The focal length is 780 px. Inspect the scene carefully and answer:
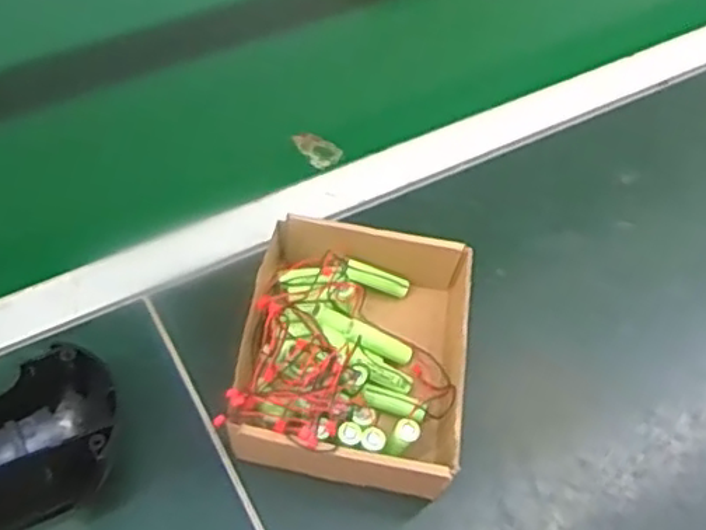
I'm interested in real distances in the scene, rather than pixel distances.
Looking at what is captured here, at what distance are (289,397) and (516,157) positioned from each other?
1.041 feet

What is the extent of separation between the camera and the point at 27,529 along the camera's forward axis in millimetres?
456

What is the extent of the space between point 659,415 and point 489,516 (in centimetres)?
14.4

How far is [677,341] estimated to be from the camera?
1.900 feet

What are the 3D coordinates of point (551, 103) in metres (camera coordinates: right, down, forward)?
(0.174, -0.143, 0.700)

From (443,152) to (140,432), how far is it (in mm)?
340

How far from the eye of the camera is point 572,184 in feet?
2.149

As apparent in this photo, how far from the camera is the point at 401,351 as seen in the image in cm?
54.1

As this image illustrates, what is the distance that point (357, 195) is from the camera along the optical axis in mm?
627

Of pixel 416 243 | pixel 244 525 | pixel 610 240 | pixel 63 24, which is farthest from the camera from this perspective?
pixel 63 24

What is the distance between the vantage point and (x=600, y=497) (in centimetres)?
51.3

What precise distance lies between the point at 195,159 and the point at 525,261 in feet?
1.608

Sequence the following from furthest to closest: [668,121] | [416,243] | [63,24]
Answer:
[63,24] → [668,121] → [416,243]

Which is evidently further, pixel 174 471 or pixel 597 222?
pixel 597 222

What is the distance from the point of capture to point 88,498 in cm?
47.2

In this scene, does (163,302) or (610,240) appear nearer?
(163,302)

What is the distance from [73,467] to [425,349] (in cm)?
24.8

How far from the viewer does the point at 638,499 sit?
51.5 cm

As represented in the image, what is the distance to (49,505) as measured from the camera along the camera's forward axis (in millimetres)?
441

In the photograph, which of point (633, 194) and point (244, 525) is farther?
point (633, 194)

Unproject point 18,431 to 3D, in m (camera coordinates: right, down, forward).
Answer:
(-0.212, 0.106, 0.484)

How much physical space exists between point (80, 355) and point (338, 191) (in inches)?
9.77

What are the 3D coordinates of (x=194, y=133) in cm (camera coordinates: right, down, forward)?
(-19.4, -16.0, 94.0)
